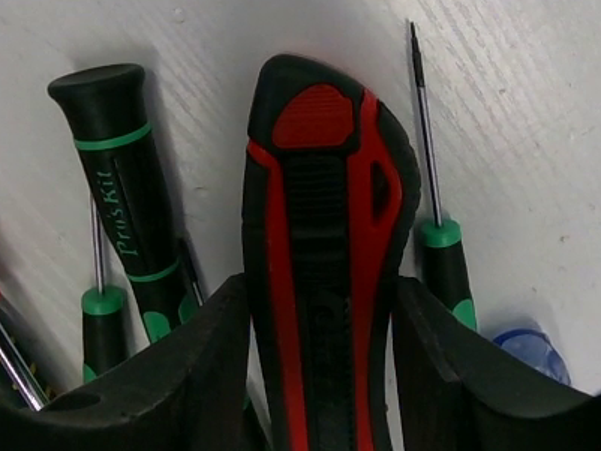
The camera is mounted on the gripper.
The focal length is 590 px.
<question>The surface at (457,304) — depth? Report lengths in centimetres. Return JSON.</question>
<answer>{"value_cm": 14.8}</answer>
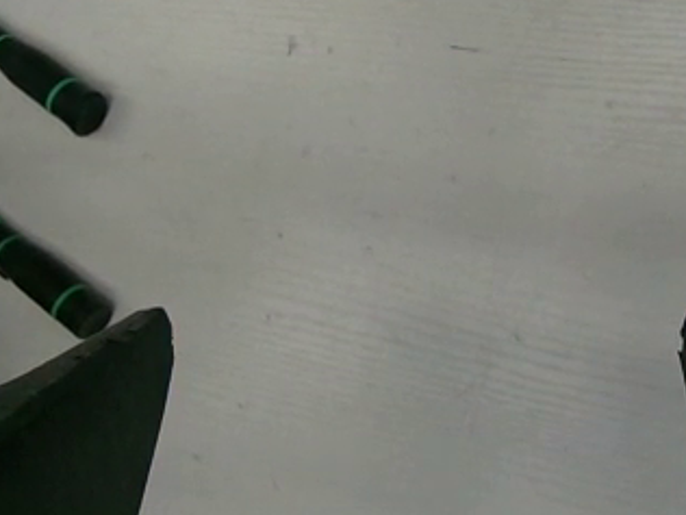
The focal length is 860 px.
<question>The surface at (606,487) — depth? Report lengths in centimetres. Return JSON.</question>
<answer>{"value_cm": 27.9}</answer>
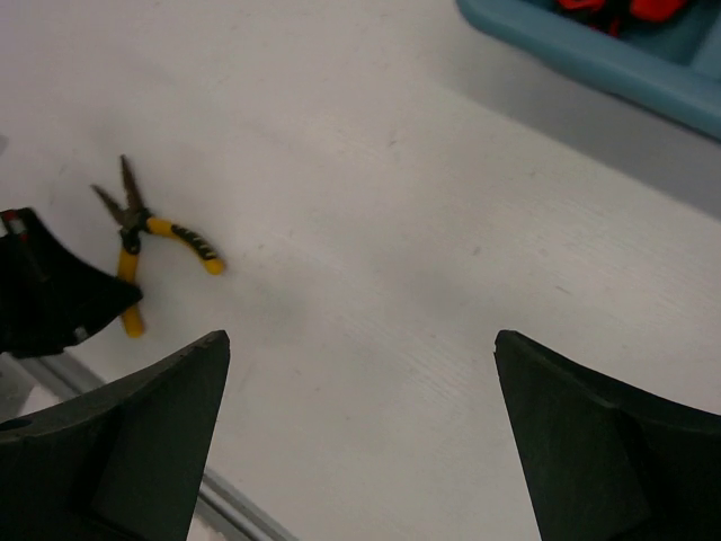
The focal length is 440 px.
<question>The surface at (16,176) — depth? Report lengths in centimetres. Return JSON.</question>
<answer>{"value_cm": 43.6}</answer>
